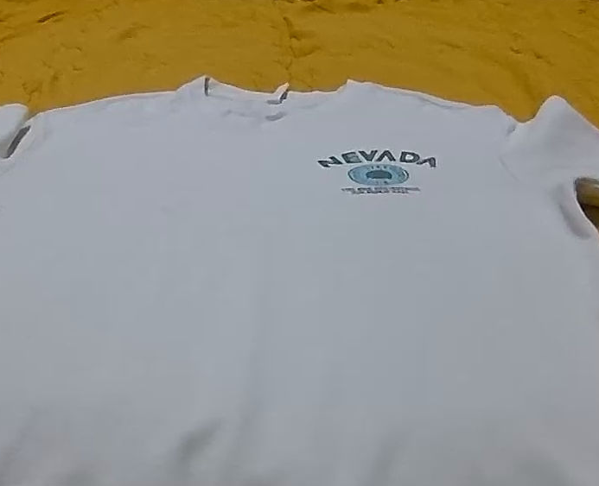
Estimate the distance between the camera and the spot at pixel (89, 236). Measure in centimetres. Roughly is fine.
approx. 42 cm
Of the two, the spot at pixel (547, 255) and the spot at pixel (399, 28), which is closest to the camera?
the spot at pixel (547, 255)
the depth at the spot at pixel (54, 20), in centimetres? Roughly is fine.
approx. 112 cm
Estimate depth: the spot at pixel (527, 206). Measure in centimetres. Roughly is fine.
approx. 45 cm
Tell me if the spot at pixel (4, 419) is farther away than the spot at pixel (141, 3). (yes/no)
no
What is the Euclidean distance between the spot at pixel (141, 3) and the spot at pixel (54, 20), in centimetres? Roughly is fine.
approx. 17 cm
